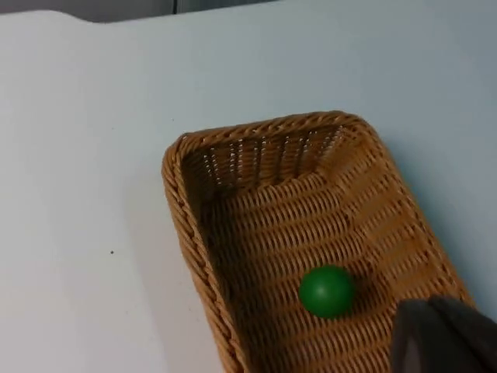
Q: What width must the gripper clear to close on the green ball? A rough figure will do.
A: 43 mm, roughly.
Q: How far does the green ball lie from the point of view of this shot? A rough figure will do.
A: Approximately 368 mm.
